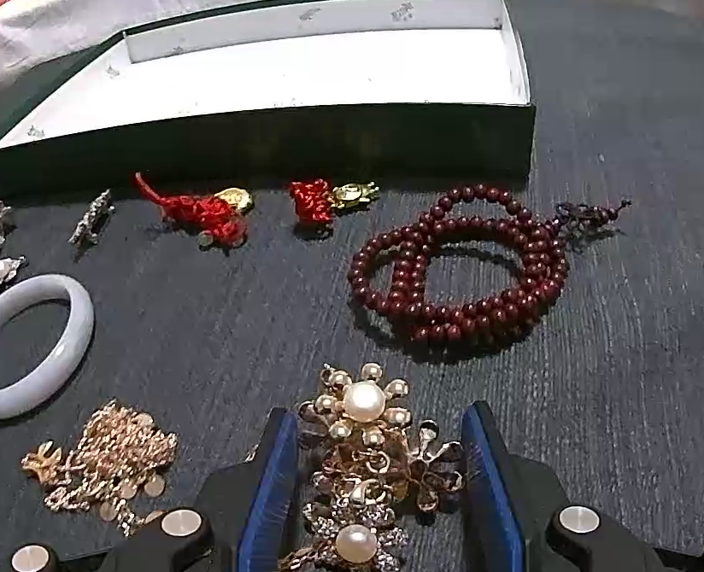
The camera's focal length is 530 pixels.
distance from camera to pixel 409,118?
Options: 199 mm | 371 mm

199 mm

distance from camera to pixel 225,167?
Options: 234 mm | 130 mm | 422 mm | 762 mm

234 mm

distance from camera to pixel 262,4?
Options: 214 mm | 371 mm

371 mm

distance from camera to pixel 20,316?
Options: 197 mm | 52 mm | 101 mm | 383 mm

197 mm

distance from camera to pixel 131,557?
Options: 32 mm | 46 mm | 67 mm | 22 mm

67 mm

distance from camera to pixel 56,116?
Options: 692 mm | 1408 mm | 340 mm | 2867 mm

340 mm

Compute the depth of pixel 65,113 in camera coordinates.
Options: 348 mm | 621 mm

348 mm

